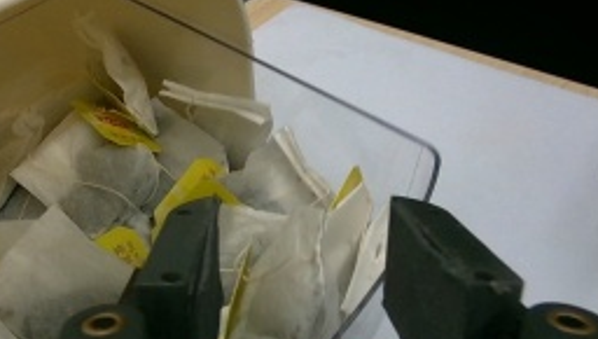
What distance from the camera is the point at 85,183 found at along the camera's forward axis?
0.165m

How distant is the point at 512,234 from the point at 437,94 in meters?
0.145

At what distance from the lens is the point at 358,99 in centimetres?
42.2

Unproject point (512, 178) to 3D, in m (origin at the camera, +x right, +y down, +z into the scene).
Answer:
(0.143, 0.007, 0.352)

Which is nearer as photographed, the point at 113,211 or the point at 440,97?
the point at 113,211

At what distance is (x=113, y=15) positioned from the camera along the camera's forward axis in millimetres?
181

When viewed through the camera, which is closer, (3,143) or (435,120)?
(3,143)

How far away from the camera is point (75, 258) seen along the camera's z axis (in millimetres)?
151

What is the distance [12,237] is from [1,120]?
0.141ft

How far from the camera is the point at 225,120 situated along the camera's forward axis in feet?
0.605

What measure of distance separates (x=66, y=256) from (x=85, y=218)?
1.6 centimetres

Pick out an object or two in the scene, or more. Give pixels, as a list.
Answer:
- clear drawer [405,162]
- bag [290,277]

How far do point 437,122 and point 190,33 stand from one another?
0.862ft

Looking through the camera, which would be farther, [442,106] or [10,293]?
[442,106]

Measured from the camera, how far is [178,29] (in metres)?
0.177

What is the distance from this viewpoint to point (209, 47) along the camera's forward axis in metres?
0.178

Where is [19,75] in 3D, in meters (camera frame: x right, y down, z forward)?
(-0.097, -0.033, 0.172)

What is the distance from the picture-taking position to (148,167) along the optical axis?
176 millimetres
